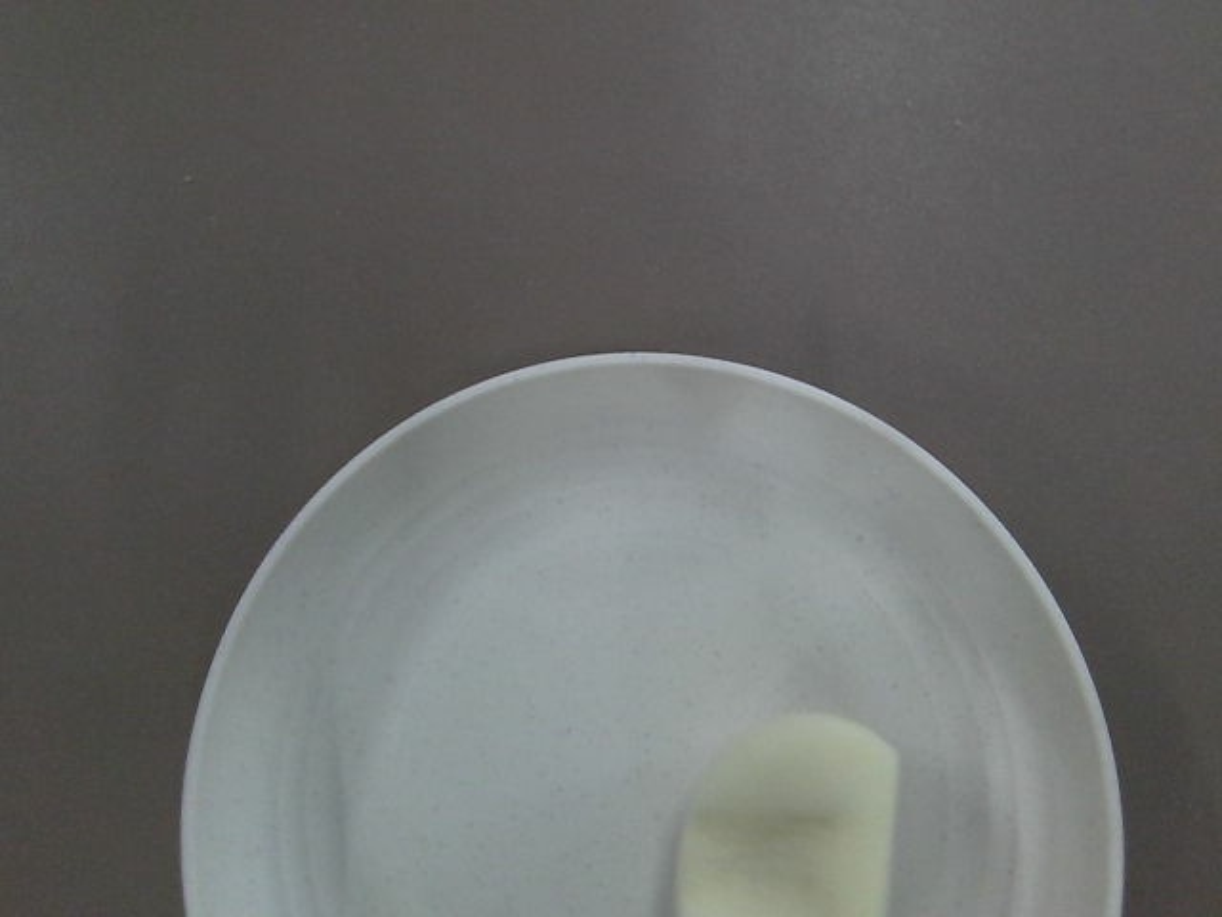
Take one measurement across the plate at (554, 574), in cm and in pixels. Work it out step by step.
Physical size ≈ 18.6 cm
Edges: (224, 635), (1072, 635)
Apparent size = 1072 − 224 = 848 px
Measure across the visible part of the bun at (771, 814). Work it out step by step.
Physical size ≈ 4.8 cm
Edges: (686, 814), (896, 814)
Apparent size = 896 − 686 = 210 px
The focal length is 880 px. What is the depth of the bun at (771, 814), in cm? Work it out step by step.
Distance from the camera = focal length × physical size ÷ apparent size = 880 × 4.8 ÷ 210 = 20.1 cm
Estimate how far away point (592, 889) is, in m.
0.205
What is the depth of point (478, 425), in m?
0.212
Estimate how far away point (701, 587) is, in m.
0.216
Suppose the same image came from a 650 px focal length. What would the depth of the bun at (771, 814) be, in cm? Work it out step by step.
Distance from the camera = focal length × physical size ÷ apparent size = 650 × 4.8 ÷ 210 = 14.9 cm
